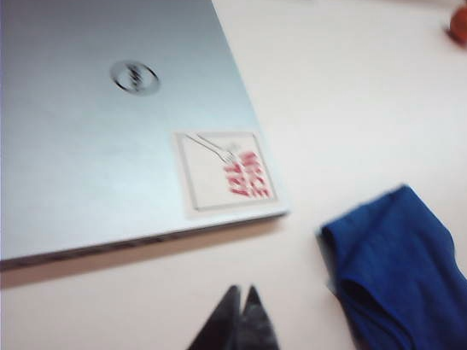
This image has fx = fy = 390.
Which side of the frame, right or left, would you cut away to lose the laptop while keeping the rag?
left

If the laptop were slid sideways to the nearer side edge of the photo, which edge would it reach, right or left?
left

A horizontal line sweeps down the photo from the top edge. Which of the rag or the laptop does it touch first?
the laptop

